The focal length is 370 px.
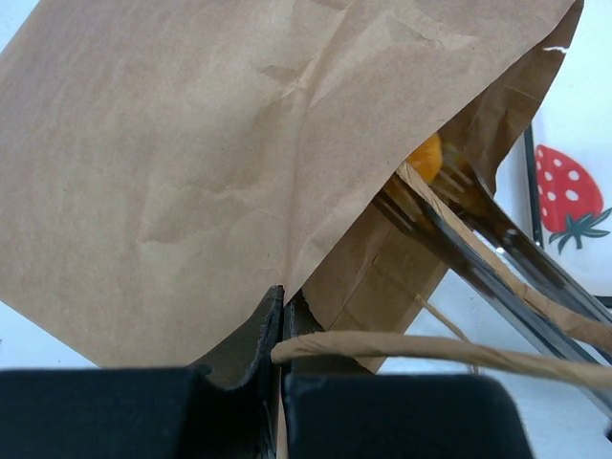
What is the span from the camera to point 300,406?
0.106 ft

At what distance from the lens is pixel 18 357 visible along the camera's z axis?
0.334 m

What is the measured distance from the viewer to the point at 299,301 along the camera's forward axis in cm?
12.4

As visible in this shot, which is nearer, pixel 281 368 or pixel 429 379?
pixel 429 379

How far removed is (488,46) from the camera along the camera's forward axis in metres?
0.139

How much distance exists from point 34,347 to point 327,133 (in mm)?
345

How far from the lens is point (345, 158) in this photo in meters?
0.145

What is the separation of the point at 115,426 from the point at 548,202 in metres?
0.336

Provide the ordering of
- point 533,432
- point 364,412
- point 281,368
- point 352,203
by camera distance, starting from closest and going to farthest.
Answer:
1. point 364,412
2. point 281,368
3. point 352,203
4. point 533,432

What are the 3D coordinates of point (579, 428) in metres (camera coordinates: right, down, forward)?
(0.195, 0.143, 0.270)

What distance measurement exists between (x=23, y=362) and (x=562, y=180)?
49.0 centimetres

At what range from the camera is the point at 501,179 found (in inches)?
11.99

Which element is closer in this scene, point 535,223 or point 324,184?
point 324,184

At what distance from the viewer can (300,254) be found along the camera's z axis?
0.432 ft

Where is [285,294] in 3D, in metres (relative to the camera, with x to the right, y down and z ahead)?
(-0.009, 0.021, 0.130)

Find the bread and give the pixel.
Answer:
[427,158]

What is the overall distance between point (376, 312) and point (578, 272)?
0.158 metres

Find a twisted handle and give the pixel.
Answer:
(430, 349)

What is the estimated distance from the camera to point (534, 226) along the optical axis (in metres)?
0.285
